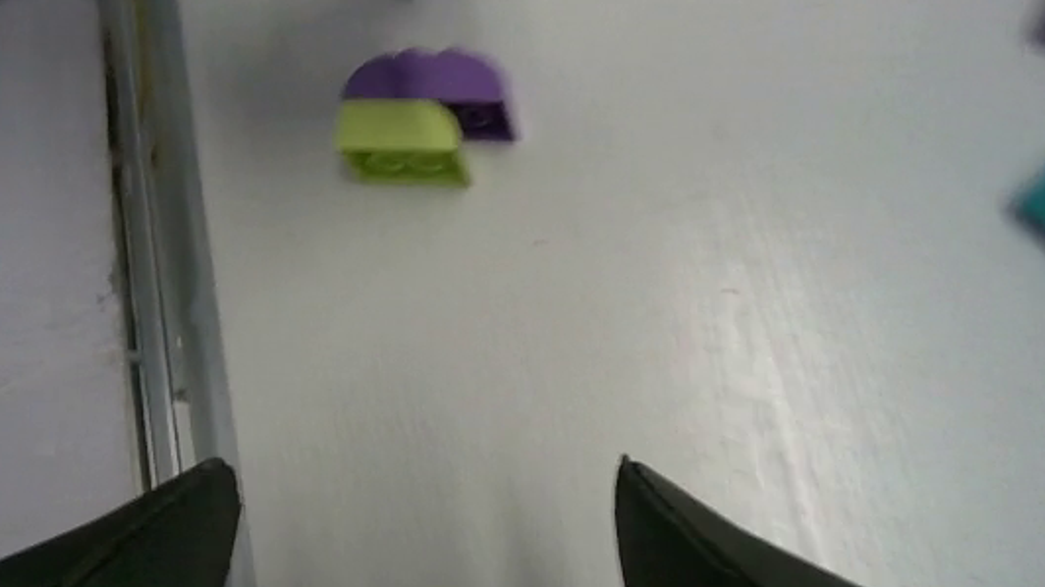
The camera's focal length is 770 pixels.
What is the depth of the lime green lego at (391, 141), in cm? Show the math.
Actual size: about 4.7 cm
Endpoints: (336, 140), (460, 144)
Apparent size = sqrt((460 - 336)^2 + (144 - 140)^2) = 124 px
Depth = focal length * actual size / apparent size = 770 * 4.7 / 124 = 29.2 cm
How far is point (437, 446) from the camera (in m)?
0.29
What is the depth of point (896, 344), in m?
0.26
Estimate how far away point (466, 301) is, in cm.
29.6
